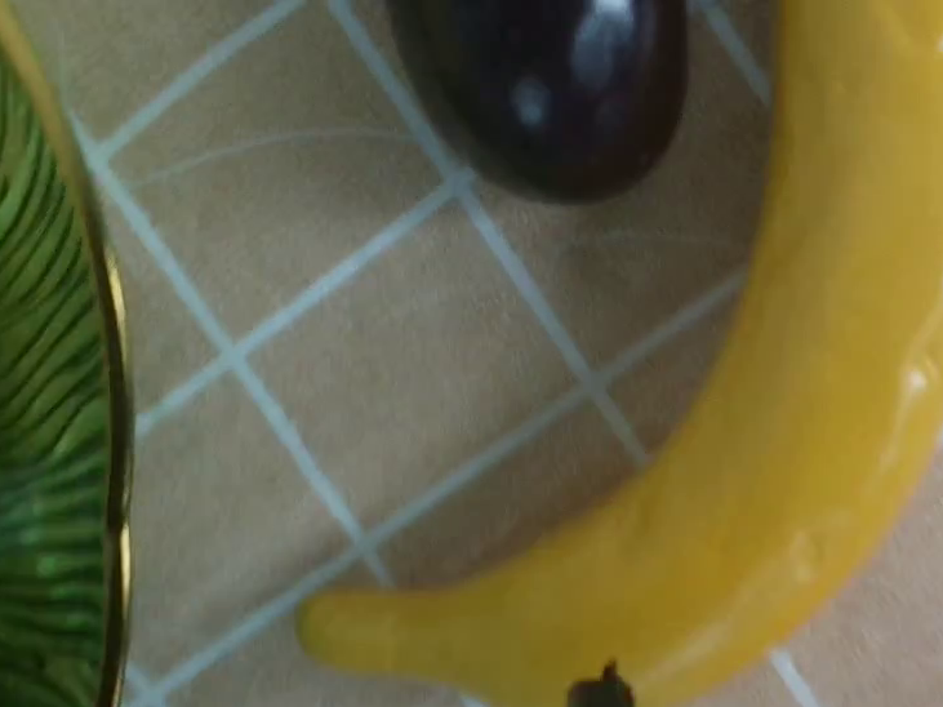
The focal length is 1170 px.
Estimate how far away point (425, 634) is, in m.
0.19
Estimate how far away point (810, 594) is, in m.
0.17
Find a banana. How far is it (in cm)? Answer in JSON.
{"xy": [684, 576], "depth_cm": 17.3}
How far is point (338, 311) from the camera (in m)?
0.21
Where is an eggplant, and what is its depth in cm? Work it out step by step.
Location: (547, 75)
Edge pixels: (422, 101), (684, 101)
Span in pixels = 684 - 422 = 262 px
True span ≈ 3.9 cm
Depth = focal length * true span / span in pixels = 1170 * 3.9 / 262 = 17.4 cm
